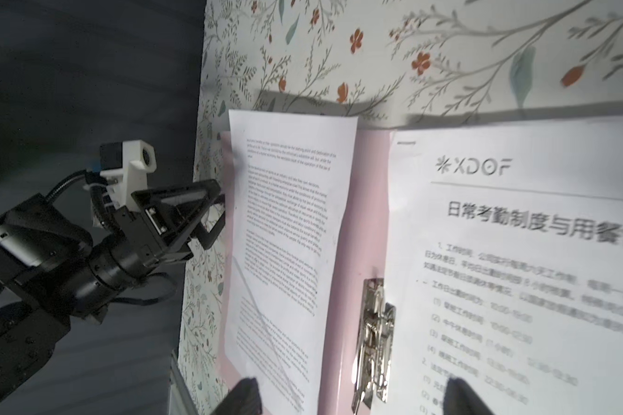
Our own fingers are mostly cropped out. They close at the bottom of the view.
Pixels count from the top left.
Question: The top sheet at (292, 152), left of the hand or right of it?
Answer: left

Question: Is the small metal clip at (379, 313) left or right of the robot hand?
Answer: right

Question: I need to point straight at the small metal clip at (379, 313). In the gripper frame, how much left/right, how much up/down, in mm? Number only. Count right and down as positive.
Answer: [22, 77]

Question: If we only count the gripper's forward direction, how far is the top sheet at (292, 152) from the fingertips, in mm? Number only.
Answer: 248

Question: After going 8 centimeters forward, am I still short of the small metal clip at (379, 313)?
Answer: yes

